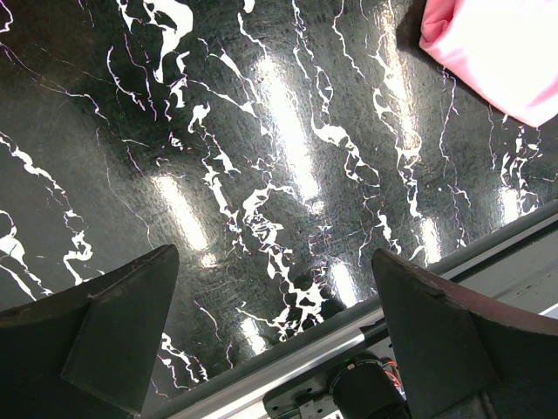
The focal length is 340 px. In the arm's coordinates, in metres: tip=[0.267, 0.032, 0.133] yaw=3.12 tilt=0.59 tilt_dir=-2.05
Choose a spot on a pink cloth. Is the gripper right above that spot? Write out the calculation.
Pink cloth: pixel (499, 44)
Spot straight below the gripper: (231, 184)
Offset right in the picture: about 0.209 m
Offset up in the picture: about 0.107 m
Picture right, in the arm's axes = (cos(yaw), sin(yaw)) = (cos(3.12), sin(3.12)) = (-1.000, 0.022)
Picture up, in the arm's axes = (-sin(yaw), cos(yaw)) = (-0.022, -1.000)
Move = offset right * picture right + offset up * picture up = 0.209 * (-1.000, 0.022) + 0.107 * (-0.022, -1.000) = (-0.211, -0.102) m
New position = tip + move = (0.267, 0.032) + (-0.211, -0.102) = (0.056, -0.070) m
Distance to move = sqrt((-0.211)^2 + (-0.102)^2) = 0.234 m
Lined up (within 0.02 m)? 0.234 >= 0.02, so no
